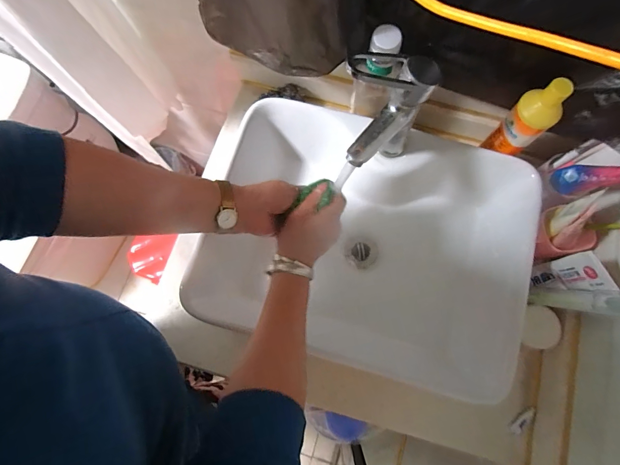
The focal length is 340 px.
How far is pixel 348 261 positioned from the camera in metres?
0.56

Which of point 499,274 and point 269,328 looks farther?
point 499,274

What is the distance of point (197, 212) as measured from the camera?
0.37 m

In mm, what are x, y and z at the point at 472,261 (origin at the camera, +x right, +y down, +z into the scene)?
(247, 44, 506)

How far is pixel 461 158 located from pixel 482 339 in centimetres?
26.4

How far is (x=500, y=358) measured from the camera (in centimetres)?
43.7

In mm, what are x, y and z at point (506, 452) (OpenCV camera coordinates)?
(296, 333, 493)

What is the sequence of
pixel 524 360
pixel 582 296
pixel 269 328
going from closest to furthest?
pixel 269 328
pixel 582 296
pixel 524 360

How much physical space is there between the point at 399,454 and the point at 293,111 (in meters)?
1.05

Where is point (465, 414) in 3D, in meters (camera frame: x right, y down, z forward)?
(0.239, 0.281, 0.507)

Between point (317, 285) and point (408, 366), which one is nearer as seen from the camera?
point (408, 366)

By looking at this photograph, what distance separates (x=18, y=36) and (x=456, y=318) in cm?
65.9

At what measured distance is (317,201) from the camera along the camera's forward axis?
424 millimetres

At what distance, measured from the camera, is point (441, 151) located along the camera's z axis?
50.7cm

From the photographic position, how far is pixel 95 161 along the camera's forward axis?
1.035ft

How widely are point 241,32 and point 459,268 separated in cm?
46.0

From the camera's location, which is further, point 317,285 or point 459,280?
point 317,285

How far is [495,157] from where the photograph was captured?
1.595 ft

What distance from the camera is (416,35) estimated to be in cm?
43.9

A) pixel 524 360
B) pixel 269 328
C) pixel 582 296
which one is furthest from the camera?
pixel 524 360

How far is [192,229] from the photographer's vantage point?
380 millimetres

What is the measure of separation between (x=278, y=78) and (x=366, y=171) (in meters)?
0.28

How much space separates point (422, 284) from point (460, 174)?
0.18 metres
